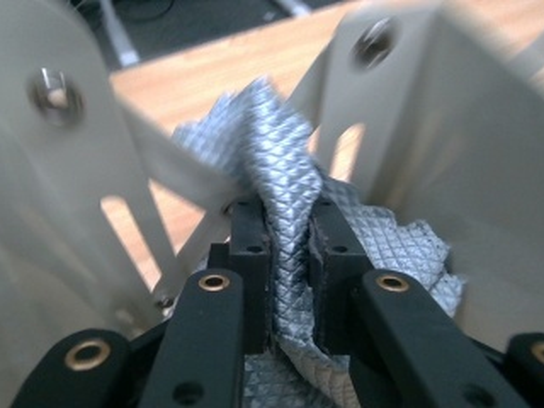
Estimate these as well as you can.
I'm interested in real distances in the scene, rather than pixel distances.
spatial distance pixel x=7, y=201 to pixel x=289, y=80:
26.3cm
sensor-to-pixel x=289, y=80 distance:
31.0cm
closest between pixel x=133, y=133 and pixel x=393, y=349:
pixel x=393, y=349
